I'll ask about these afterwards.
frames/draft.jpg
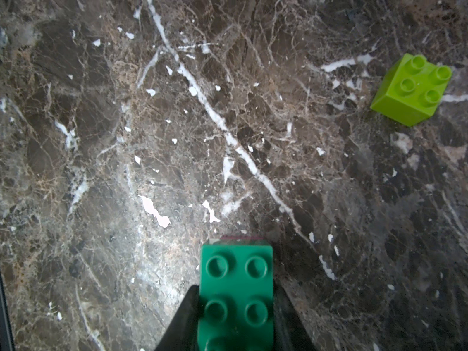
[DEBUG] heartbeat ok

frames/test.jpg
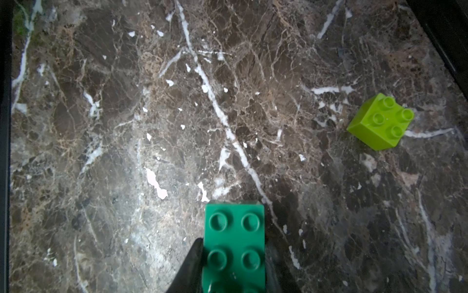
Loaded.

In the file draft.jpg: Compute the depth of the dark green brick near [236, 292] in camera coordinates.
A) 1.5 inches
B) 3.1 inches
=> B
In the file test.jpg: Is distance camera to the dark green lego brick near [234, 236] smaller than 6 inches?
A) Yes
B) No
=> A
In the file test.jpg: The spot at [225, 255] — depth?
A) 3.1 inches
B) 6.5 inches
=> A
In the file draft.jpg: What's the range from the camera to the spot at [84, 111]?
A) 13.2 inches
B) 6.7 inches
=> B
